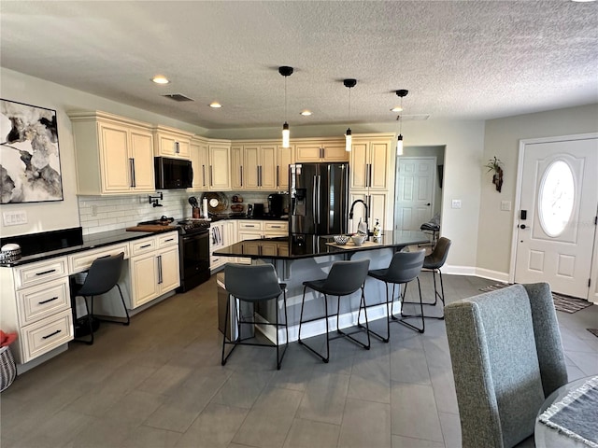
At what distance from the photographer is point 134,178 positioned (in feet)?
13.4

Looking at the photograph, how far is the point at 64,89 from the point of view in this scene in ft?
11.5

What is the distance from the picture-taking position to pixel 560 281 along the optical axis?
182 inches

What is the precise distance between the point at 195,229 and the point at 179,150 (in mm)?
1146

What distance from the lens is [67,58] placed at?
2688mm

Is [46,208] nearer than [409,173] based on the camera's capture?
Yes

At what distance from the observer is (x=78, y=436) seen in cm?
203

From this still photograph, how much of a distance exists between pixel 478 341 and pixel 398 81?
9.06 ft

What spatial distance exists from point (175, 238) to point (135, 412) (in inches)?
97.4

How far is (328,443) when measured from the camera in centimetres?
197

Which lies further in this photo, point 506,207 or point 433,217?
point 433,217

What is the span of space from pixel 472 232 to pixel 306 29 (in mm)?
4609

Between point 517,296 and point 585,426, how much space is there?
50 centimetres

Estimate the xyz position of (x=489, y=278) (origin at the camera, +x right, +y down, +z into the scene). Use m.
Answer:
(2.99, 0.86, 5.42)

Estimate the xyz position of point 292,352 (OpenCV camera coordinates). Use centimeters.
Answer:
(-5, 113, 304)

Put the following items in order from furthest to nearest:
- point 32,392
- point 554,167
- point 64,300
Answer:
point 554,167
point 64,300
point 32,392

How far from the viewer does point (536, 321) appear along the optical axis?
4.90 ft

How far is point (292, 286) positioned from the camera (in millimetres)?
3195

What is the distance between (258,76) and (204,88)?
724mm

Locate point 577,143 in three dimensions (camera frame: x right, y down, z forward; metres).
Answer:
(3.54, -1.03, 4.38)

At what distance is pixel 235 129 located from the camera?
20.9ft

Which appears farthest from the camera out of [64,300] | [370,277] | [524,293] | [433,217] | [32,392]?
[433,217]

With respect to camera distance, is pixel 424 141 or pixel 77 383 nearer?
pixel 77 383
